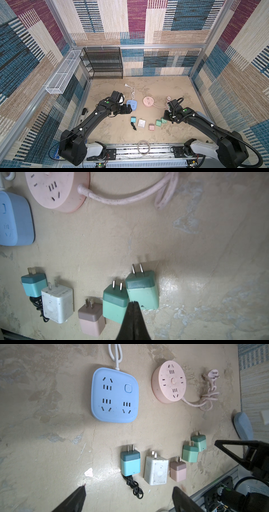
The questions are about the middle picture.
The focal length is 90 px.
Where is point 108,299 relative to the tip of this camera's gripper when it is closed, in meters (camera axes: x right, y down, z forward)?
(-0.038, 0.013, 0.051)

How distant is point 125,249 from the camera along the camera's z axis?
0.155 m

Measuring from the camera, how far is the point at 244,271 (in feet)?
0.375

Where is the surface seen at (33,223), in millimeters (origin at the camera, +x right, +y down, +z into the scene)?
(-221, -67, 210)

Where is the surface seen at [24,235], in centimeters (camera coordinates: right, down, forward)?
(-22.5, -3.9, 19.6)

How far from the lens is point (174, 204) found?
122mm

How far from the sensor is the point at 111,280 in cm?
17.4

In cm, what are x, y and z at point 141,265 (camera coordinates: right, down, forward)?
(1.4, 1.5, 15.1)

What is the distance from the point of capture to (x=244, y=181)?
100 millimetres

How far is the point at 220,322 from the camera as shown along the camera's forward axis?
0.432 feet

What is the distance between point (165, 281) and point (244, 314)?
0.103 m

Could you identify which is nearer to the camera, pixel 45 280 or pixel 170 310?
pixel 170 310

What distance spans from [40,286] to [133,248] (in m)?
0.235

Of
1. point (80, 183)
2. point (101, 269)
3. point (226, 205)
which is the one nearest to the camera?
point (226, 205)

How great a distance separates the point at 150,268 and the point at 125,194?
4.33 inches

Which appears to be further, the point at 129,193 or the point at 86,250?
the point at 86,250

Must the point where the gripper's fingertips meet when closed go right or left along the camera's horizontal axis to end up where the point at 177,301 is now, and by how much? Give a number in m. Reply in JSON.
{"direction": "right", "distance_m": 0.068}

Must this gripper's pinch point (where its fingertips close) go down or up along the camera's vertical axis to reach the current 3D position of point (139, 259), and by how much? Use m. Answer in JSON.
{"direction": "up", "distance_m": 0.044}

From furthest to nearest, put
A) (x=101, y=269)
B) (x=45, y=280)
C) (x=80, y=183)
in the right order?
1. (x=45, y=280)
2. (x=101, y=269)
3. (x=80, y=183)

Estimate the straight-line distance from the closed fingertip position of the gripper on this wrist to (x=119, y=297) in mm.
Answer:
52

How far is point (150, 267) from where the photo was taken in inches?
5.82

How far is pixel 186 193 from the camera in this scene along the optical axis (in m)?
0.116

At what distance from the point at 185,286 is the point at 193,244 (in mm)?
56

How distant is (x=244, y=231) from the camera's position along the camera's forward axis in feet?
0.354

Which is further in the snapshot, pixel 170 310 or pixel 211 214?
pixel 170 310

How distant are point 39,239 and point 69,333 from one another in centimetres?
22.2

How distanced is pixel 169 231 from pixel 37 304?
1.063 feet
